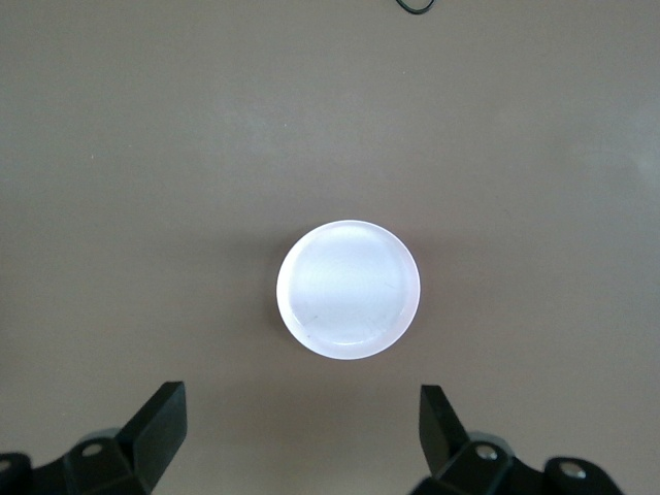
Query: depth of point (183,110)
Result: around 19.0 inches
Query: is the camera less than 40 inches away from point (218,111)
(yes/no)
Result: yes
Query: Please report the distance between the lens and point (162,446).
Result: around 5.1 inches
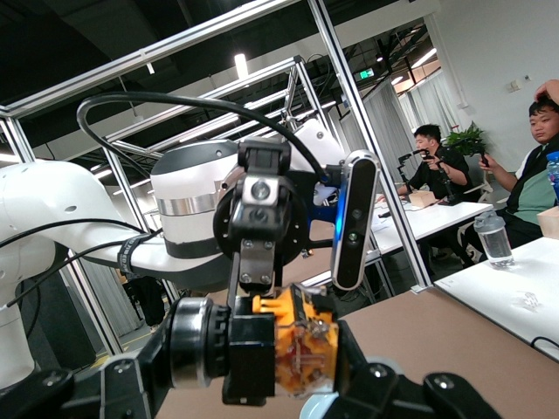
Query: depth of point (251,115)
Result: around 9.0 inches
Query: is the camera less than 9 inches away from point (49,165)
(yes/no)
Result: no
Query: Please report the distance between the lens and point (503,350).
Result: around 30.9 inches
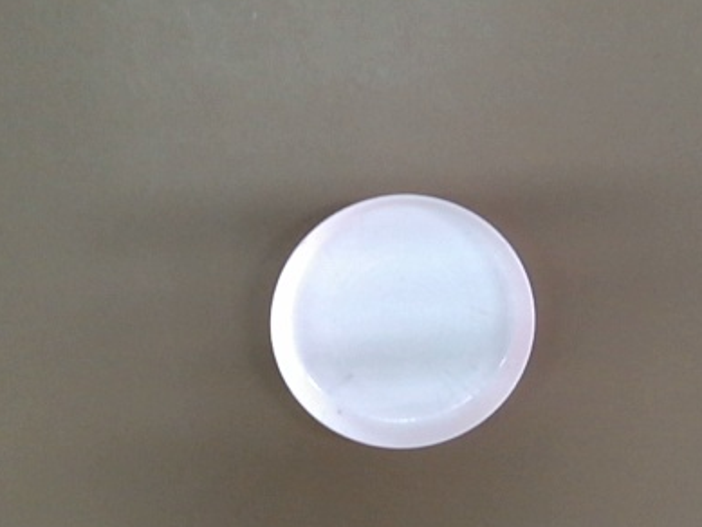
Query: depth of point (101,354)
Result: around 20.0 inches
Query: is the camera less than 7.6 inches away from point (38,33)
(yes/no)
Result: no
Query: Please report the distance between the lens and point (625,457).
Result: around 20.6 inches
